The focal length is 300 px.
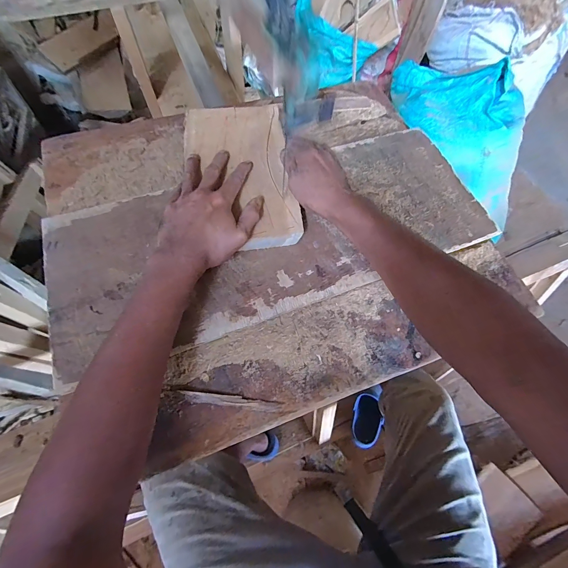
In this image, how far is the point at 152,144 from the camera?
0.483 m

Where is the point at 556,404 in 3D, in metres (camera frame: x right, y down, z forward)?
(0.203, 0.090, 0.220)

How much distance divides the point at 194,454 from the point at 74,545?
0.121m

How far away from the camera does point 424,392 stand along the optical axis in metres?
0.619

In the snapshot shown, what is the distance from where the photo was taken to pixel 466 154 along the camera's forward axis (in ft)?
3.444

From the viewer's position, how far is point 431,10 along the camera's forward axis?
112.7 cm

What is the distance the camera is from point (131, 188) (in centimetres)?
43.7

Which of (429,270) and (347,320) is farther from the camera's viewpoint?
(347,320)

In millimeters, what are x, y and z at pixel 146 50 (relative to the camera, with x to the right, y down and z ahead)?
(-469, -794, 1009)

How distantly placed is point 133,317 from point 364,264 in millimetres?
289

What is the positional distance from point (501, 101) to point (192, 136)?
43.83 inches

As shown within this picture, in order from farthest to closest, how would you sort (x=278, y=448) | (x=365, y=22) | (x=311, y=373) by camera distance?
(x=365, y=22)
(x=278, y=448)
(x=311, y=373)

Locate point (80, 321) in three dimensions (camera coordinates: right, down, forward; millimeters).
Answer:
(-239, 44, 349)

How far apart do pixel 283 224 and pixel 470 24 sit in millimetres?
1203

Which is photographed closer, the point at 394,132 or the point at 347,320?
the point at 347,320

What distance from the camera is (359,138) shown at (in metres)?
0.514

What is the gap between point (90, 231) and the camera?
1.305 feet

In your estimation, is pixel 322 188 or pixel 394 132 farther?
pixel 394 132

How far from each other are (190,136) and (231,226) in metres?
0.200

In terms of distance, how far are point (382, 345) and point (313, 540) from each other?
1.165 feet

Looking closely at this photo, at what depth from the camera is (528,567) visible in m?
0.832

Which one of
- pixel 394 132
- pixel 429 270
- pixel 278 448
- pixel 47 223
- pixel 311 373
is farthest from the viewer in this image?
pixel 278 448

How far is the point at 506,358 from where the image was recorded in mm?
259
